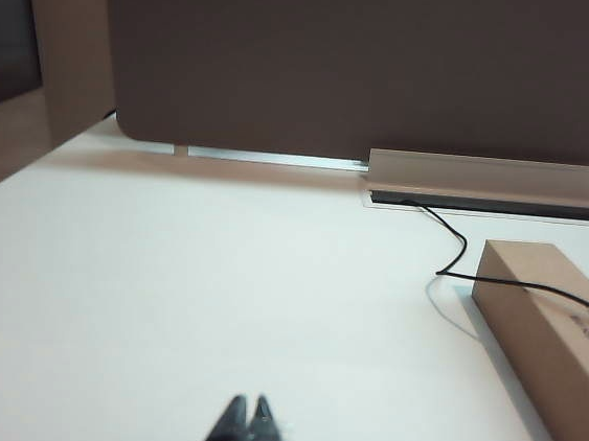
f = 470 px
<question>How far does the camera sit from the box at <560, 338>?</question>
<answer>The box at <560, 338> sits about 32.6cm away.</answer>
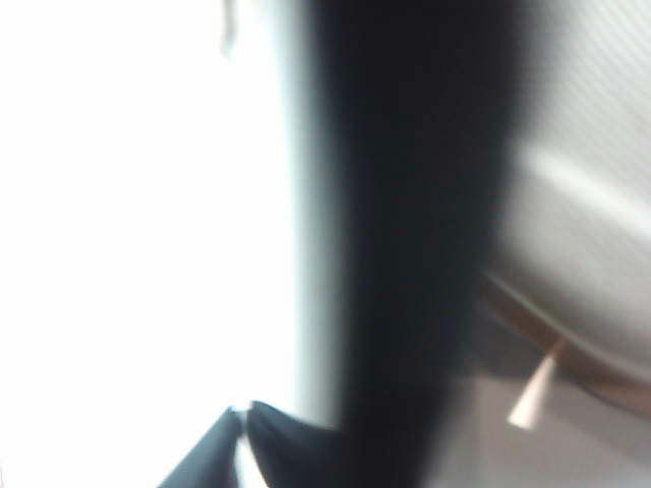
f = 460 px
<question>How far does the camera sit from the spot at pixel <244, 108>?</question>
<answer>The spot at pixel <244, 108> sits about 18.1cm away.</answer>
